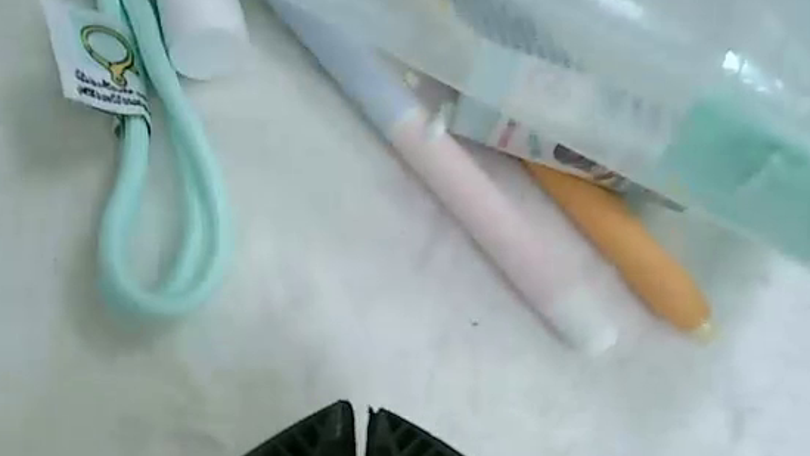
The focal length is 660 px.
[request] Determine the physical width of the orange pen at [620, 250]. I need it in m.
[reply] ~0.012 m
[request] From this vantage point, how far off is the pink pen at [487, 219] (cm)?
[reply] ~15.5 cm
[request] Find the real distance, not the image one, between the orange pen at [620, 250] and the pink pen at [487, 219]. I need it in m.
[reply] ~0.033 m
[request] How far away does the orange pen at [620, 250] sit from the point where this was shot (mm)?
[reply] ~159 mm
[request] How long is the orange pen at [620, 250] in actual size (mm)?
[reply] ~53 mm
